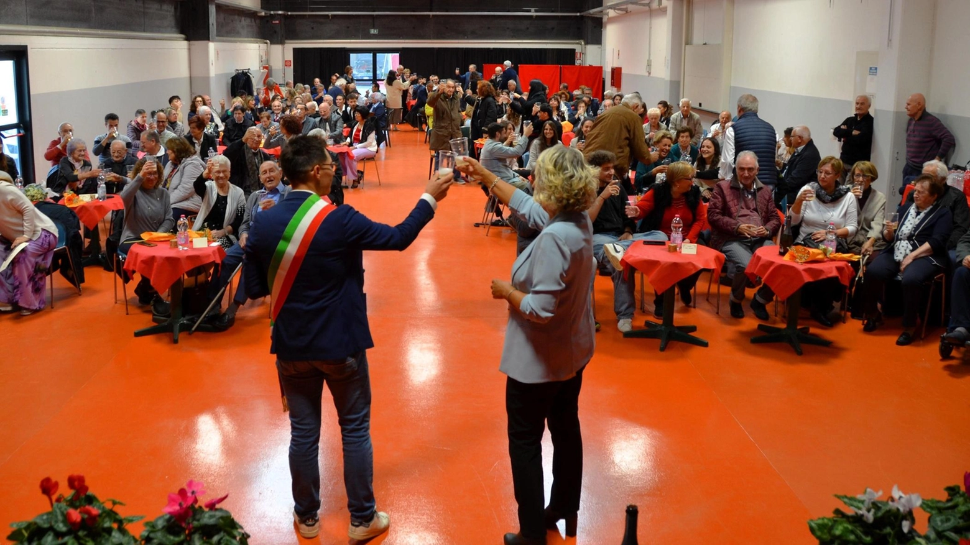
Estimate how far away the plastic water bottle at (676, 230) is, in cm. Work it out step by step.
Edge pixels: (678, 215), (674, 251)
Actual span ~ 25.0 cm
Span in pixels = sqrt((678 - 674)**2 + (251 - 215)**2) = 36 px
Focal length ~ 880 px
Depth = focal length * actual span / span in pixels = 880 * 25.0 / 36 = 611.1 cm
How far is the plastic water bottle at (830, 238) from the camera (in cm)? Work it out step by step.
Edge pixels: (833, 222), (828, 252)
Actual span ~ 20.3 cm
Span in pixels = sqrt((833 - 828)**2 + (252 - 222)**2) = 30 px
Depth = focal length * actual span / span in pixels = 880 * 20.3 / 30 = 595.5 cm
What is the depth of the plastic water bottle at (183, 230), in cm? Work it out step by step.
Edge pixels: (181, 215), (183, 249)
Actual span ~ 22.5 cm
Span in pixels = sqrt((183 - 181)**2 + (249 - 215)**2) = 34 px
Depth = focal length * actual span / span in pixels = 880 * 22.5 / 34 = 582.4 cm
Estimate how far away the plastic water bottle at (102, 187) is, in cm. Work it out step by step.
Edge pixels: (101, 171), (101, 200)
Actual span ~ 25.2 cm
Span in pixels = 200 - 171 = 29 px
Depth = focal length * actual span / span in pixels = 880 * 25.2 / 29 = 764.7 cm
